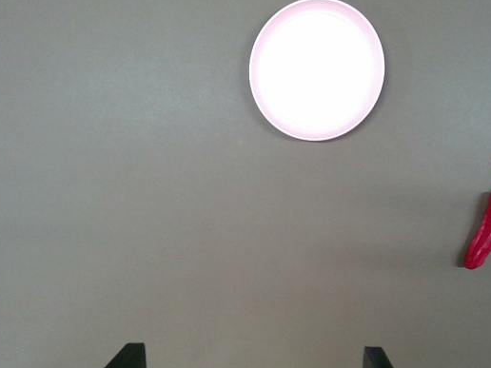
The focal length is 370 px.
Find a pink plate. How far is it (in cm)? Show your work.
Position in the image: (316, 60)
Endpoints: (267, 118), (366, 19)
Apparent size = sqrt((366 - 267)^2 + (118 - 19)^2) = 140 px
Physical size ≈ 19.7 cm
Depth = focal length * physical size / apparent size = 370 * 19.7 / 140 = 52.1 cm
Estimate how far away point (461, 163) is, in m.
0.585
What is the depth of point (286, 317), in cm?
66.6
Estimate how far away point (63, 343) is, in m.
0.706
